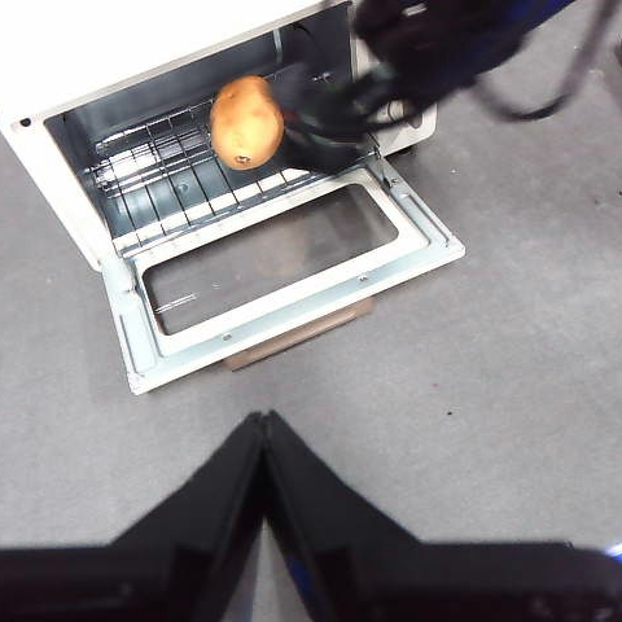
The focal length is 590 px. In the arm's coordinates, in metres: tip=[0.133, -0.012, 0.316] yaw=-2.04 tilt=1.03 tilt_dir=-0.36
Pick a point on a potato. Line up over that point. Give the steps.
Potato: at (246, 121)
Where the gripper would land: below the picture
Gap right in the picture ~ -0.043 m
Gap up in the picture ~ 0.366 m
Picture right, in the arm's axes = (cos(yaw), sin(yaw)) = (cos(-2.04), sin(-2.04)) = (-0.452, -0.892)
Picture up, in the arm's axes = (-sin(yaw), cos(yaw)) = (0.892, -0.452)
Move = gap right * picture right + gap up * picture up = -0.043 * (-0.452, -0.892) + 0.366 * (0.892, -0.452) = (0.346, -0.127) m
Target = tip + move = (0.133, -0.012) + (0.346, -0.127) = (0.479, -0.139) m
Distance to move = sqrt(0.346**2 + (-0.127)**2) = 0.369 m
Lined up to begin with (within 0.02 m)? 0.369 >= 0.02, so no
